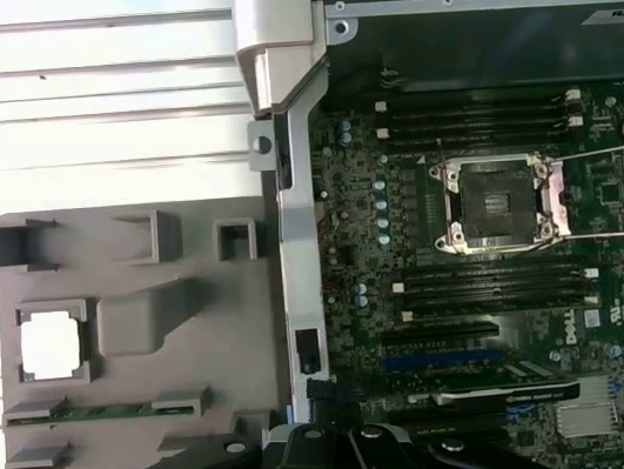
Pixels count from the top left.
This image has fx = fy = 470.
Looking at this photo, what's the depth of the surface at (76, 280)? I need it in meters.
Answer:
0.362 m
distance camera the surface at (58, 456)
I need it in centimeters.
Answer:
34.5 cm
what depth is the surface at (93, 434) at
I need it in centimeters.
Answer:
36.1 cm
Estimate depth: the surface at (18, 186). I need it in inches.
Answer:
14.5 in
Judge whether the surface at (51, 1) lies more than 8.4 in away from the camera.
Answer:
Yes
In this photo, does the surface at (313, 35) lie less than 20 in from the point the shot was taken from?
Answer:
Yes
